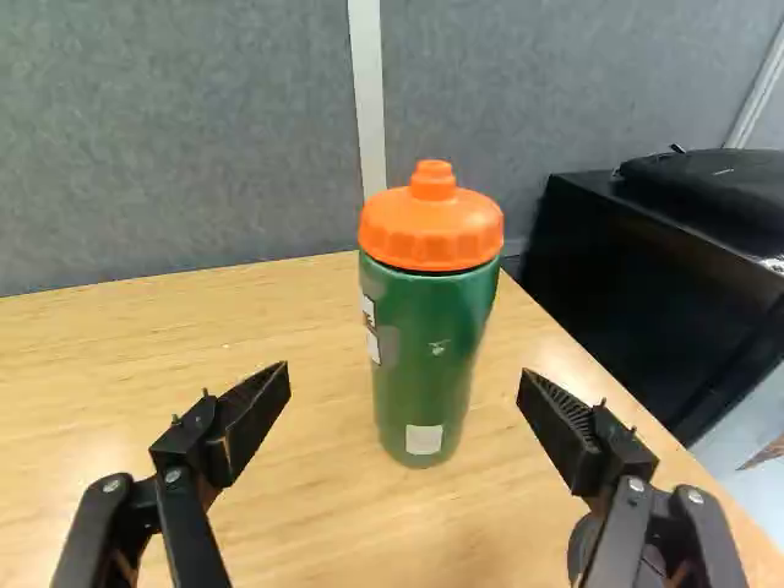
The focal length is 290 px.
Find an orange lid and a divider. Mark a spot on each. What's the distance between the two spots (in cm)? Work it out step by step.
Orange lid: pixel (431, 233), depth ~ 11.1 cm
Divider: pixel (173, 135), depth ~ 38.2 cm
Gap in the image plane ~ 37.5 cm
Depth gap = 38.2 - 11.1 = 27.1 cm
Straight-line distance = sqrt(gap in the image plane**2 + depth gap**2) = sqrt(37.5**2 + 27.1**2) = 46.3 cm
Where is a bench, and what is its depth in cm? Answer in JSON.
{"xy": [110, 404], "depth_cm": 27.0}
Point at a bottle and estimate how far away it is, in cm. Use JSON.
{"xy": [426, 342], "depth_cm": 13.9}
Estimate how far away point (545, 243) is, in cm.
60.6
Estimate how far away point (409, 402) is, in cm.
17.1
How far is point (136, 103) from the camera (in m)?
0.351
